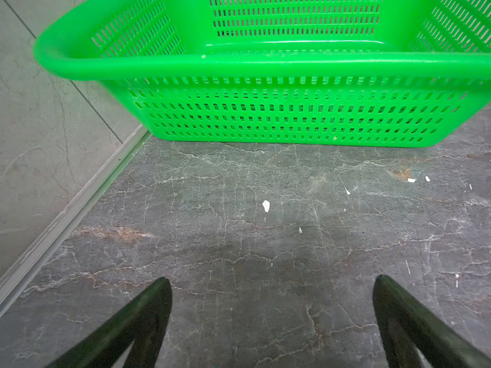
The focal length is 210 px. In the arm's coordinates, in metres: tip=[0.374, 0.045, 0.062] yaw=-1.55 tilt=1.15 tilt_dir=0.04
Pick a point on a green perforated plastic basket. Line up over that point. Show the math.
Green perforated plastic basket: at (333, 72)
Going straight down, the gripper lands at: (275, 311)
Error right in the picture ≈ 0.037 m
Error up in the picture ≈ 0.092 m
Picture right, in the arm's axes = (cos(yaw), sin(yaw)) = (cos(-1.55), sin(-1.55)) = (0.021, -1.000)
Picture up, in the arm's axes = (-sin(yaw), cos(yaw)) = (1.000, 0.021)
Move = error right · picture right + error up · picture up = 0.037 · (0.021, -1.000) + 0.092 · (1.000, 0.021) = (0.093, -0.035) m
Goal = tip + move = (0.374, 0.045) + (0.093, -0.035) = (0.467, 0.010) m
Length of the move = √(0.093² + (-0.035)²) = 0.099 m
Lined up before the move (within 0.02 m)? 0.099 ≥ 0.02, so no
